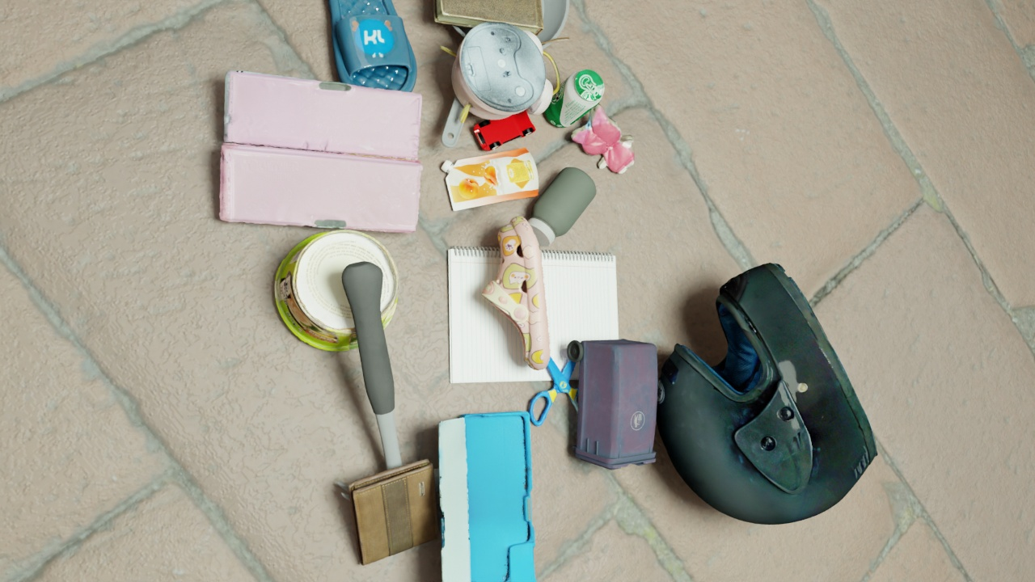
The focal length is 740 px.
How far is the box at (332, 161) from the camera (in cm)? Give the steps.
Endpoints: (219, 164), (421, 165)
Real span ≈ 24.0 cm
Span in pixels = √((421 − 219)² + (165 − 164)²) = 202 px
Depth = focal length × real span ÷ span in pixels = 740 × 24.0 ÷ 202 = 87.9 cm
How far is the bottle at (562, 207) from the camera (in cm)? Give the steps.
Endpoints: (587, 173), (536, 236)
Real span ≈ 11.0 cm
Span in pixels = √((587 − 536)² + (236 − 173)²) = 81 px
Depth = focal length × real span ÷ span in pixels = 740 × 11.0 ÷ 81 = 100.5 cm
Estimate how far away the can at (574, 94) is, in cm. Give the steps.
Endpoints: (546, 121), (600, 76)
Real span ≈ 9.6 cm
Span in pixels = √((600 − 546)² + (121 − 76)²) = 70 px
Depth = focal length × real span ÷ span in pixels = 740 × 9.6 ÷ 70 = 101.5 cm
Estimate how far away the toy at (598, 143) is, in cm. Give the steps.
Endpoints: (588, 119), (632, 164)
Real span ≈ 9.1 cm
Span in pixels = √((632 − 588)² + (164 − 119)²) = 63 px
Depth = focal length × real span ÷ span in pixels = 740 × 9.1 ÷ 63 = 106.9 cm
